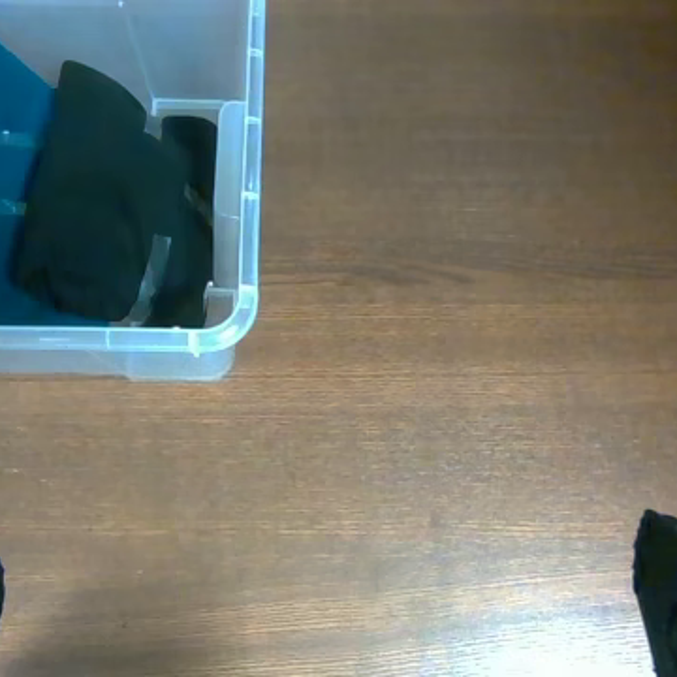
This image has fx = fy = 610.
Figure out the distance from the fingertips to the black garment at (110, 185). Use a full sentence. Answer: Measured at the fingertips, my distance to the black garment at (110, 185) is 320 millimetres.
